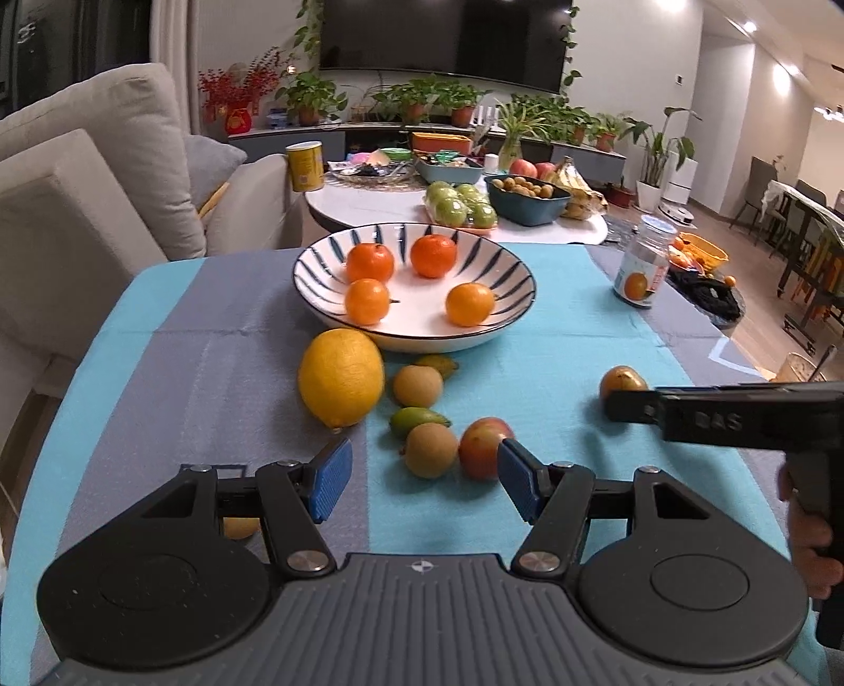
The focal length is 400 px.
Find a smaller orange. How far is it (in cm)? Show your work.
Position in the image: (367, 296)
Edges: (344, 302), (390, 302)
Size in the image = 390 - 344 = 46 px
Actual size ≈ 3.1 cm
Depth = focal length * actual size / size in the image = 400 * 3.1 / 46 = 27.0 cm
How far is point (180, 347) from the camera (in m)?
0.248
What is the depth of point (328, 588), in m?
0.052
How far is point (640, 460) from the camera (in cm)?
20.6
